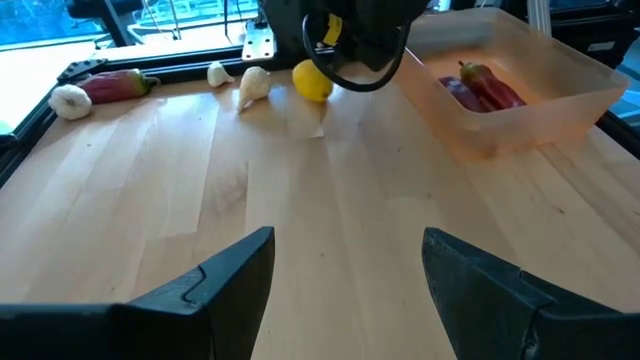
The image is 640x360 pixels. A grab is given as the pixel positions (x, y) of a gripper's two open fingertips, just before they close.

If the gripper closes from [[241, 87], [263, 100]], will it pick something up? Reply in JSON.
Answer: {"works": true}

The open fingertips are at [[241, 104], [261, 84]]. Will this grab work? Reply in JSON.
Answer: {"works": false, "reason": "slips"}

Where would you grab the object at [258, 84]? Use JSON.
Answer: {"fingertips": [[226, 101], [282, 84]]}

